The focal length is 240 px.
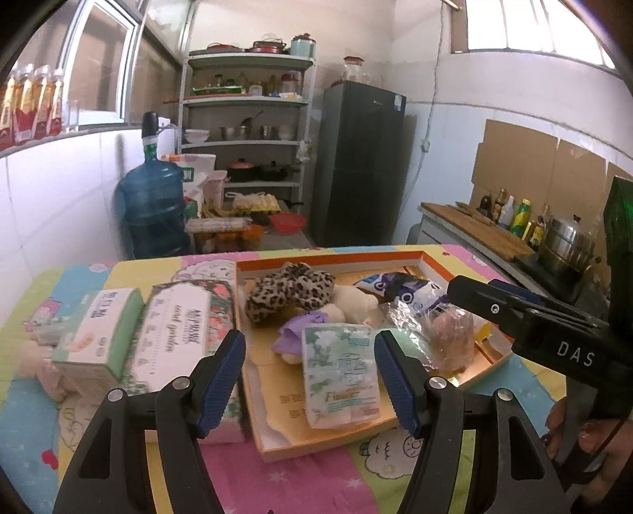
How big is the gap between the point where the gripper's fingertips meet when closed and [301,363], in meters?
0.09

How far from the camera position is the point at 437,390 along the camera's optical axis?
0.07 m

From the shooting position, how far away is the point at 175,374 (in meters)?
0.12

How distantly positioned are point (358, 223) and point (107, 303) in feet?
6.58

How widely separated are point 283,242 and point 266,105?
4.630ft

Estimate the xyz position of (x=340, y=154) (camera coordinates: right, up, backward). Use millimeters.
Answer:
(208, 865, -1660)

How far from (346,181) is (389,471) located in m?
1.87

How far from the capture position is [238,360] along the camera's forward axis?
0.341 ft

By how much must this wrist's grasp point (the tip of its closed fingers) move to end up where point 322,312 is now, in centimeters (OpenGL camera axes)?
(0.9, -0.2, -8.2)

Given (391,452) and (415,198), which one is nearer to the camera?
(391,452)

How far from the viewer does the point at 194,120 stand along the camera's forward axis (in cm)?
158.9

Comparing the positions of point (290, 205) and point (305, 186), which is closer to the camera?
point (290, 205)

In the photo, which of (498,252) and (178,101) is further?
(178,101)

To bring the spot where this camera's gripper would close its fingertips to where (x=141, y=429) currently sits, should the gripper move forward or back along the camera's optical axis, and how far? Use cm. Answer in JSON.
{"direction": "back", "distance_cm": 7.4}

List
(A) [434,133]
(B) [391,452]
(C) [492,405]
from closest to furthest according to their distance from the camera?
(C) [492,405], (B) [391,452], (A) [434,133]

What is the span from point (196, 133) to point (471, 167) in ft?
6.43

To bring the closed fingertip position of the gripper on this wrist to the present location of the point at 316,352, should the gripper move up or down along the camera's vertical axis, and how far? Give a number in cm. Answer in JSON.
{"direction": "down", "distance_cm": 2.3}

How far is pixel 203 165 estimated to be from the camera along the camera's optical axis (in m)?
1.08

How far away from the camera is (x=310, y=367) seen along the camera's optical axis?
6.40 inches

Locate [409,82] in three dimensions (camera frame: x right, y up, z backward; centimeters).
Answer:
(88.3, 171.9, -159.9)

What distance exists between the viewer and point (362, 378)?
16.2cm

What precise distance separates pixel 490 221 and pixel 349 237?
1.21 metres

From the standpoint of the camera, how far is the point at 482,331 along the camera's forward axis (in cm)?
20.5

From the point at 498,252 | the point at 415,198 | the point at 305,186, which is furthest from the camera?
the point at 305,186

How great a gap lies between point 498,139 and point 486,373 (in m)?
1.56

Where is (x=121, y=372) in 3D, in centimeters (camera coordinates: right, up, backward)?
(-13.2, -7.0, -11.9)

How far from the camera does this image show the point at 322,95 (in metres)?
1.78
